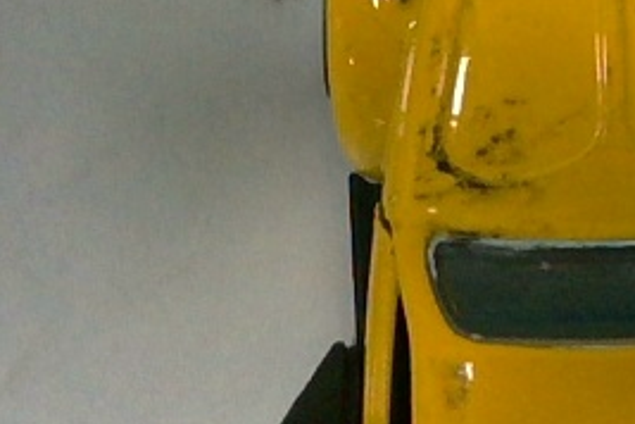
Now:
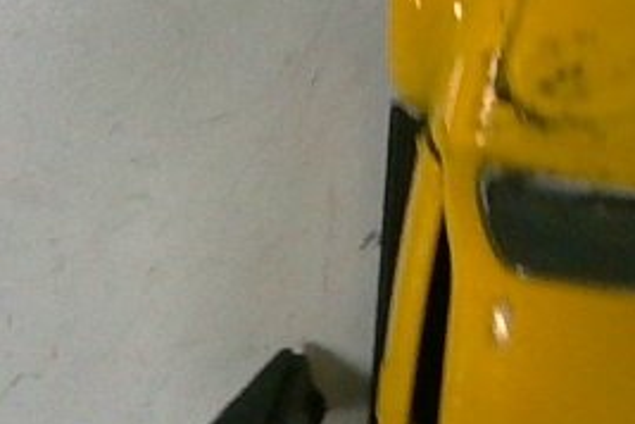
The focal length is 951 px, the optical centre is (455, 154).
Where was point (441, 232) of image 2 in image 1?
moved
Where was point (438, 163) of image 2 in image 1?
moved
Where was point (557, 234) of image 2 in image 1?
moved
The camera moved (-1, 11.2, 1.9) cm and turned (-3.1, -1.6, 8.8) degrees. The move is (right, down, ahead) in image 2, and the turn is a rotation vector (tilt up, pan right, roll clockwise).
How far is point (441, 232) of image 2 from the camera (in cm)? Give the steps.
Match in image 1: it moved, so can't triangulate
Estimated depth ≈ 7.5 cm
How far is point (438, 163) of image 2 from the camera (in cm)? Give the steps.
Match in image 1: it moved, so can't triangulate
Estimated depth ≈ 7.4 cm
